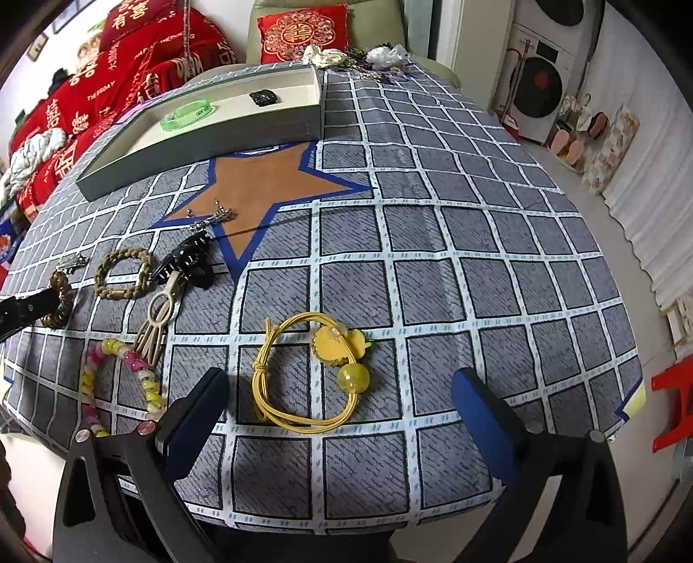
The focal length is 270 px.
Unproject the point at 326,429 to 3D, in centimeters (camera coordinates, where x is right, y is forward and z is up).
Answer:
(-0.5, 9.7, -5.4)

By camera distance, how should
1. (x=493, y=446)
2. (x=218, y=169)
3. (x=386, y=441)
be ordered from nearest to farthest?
(x=493, y=446), (x=386, y=441), (x=218, y=169)

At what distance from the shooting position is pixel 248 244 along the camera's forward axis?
0.486 feet

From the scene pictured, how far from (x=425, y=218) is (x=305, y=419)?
0.132m

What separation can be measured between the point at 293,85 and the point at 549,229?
14.86 inches

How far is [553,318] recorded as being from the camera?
0.405 feet

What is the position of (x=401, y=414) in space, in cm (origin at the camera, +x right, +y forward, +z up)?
(2.6, 10.4, -5.0)

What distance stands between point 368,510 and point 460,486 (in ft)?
0.133

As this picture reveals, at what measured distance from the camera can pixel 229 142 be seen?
19.2 cm

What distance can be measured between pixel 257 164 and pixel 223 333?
0.143 meters

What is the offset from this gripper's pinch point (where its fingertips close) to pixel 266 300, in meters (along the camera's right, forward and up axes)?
(-0.037, 0.000, 0.035)

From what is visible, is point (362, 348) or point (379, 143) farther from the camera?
point (379, 143)

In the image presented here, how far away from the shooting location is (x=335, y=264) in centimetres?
13.9

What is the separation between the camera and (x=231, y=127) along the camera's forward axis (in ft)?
0.588

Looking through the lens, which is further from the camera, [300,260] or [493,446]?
[300,260]

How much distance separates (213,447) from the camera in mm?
95

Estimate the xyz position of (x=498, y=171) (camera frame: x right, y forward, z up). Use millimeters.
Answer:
(145, 191, 114)

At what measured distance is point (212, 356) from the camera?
116 mm

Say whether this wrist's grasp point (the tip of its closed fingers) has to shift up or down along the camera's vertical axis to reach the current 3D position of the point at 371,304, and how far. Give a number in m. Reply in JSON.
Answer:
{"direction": "up", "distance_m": 0.032}

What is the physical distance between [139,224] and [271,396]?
17.6 centimetres

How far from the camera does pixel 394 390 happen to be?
4.32 inches

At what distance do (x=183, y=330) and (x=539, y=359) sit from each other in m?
0.192

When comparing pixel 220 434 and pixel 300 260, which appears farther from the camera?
pixel 300 260

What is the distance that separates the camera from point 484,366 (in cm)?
11.3

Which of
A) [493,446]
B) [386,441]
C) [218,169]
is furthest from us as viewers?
[218,169]

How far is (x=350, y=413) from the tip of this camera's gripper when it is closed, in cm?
3.2

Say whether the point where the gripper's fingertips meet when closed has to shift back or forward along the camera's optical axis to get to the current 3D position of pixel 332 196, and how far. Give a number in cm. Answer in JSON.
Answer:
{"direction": "forward", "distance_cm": 3.7}
